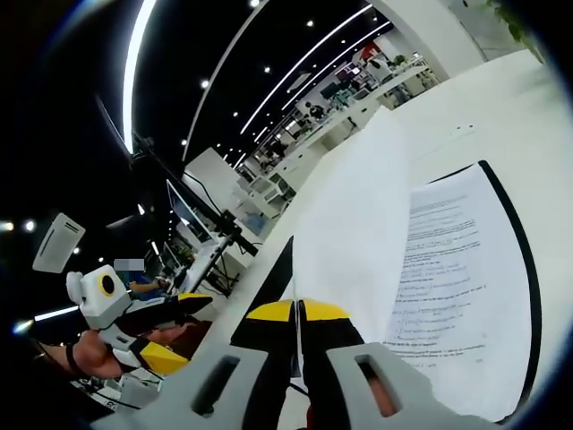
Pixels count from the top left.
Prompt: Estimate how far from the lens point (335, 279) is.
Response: I'd estimate 260mm.

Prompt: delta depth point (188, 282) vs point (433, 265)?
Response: By about 393mm.

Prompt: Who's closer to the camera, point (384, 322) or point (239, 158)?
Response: The nearer one is point (384, 322).

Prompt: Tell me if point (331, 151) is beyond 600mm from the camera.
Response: yes

